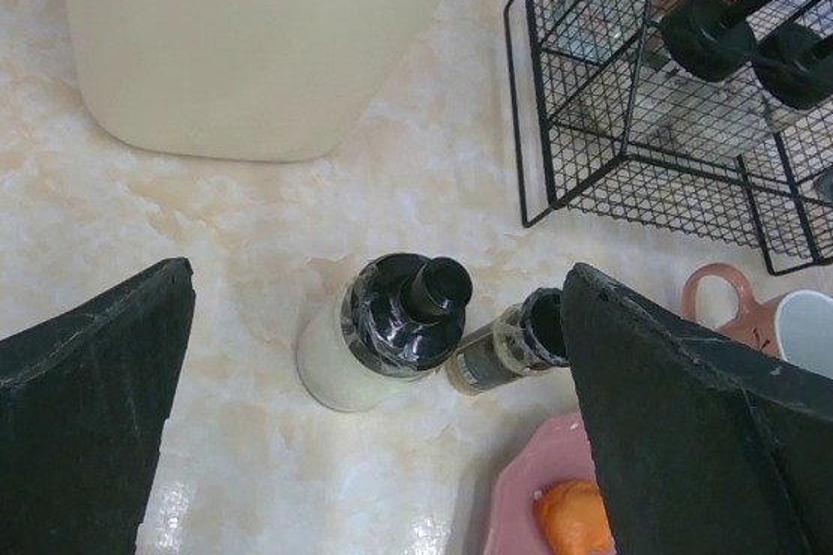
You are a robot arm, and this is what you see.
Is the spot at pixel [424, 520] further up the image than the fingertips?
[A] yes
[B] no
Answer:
B
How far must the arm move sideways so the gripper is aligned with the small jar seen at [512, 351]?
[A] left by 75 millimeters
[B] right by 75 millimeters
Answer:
B
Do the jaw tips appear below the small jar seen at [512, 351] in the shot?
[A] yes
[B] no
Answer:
B
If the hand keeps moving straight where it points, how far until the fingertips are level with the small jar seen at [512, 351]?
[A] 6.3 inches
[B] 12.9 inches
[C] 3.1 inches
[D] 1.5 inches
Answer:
C
